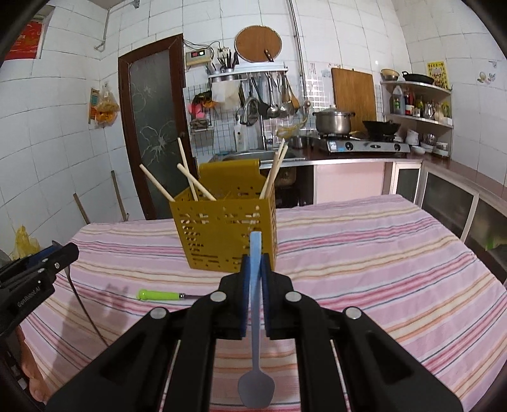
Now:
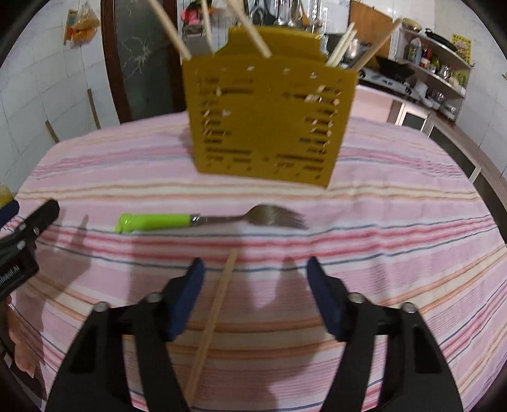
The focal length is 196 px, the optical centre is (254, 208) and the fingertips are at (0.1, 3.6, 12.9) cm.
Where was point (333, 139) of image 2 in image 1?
[265, 245]
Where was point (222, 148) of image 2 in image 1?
[201, 254]
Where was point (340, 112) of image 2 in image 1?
[264, 227]
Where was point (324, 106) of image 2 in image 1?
[253, 225]
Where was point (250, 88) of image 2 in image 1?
[207, 219]
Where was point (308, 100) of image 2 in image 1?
[242, 223]
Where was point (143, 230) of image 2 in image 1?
[153, 300]
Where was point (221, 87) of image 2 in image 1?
[192, 219]
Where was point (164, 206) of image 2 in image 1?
[168, 287]
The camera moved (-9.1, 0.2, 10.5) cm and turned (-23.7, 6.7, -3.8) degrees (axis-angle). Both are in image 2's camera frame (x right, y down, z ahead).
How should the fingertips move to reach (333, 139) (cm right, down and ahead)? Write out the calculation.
Same point in image 1: (265, 245)
Lens distortion: too large to triangulate
Estimated depth ≈ 16.6 cm
Right of the camera ≈ 7.5 cm
Down from the camera ≈ -6.5 cm
From the fingertips = (right, down, depth) - fingertips = (7.5, -6.5, 16.6) - (0.1, 3.6, 12.9) = (7.4, -10.1, 3.7) cm
Is that point where the fingertips would close? no
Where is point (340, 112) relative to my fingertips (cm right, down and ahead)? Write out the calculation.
Same point in image 1: (264, 227)
Lens distortion: too large to triangulate
Estimated depth ≈ 14.5 cm
Right of the camera ≈ 7.6 cm
Down from the camera ≈ -8.5 cm
From the fingertips = (right, down, depth) - fingertips = (7.6, -8.5, 14.5) - (0.1, 3.6, 12.9) = (7.5, -12.1, 1.6) cm
Is that point where the fingertips would close? no
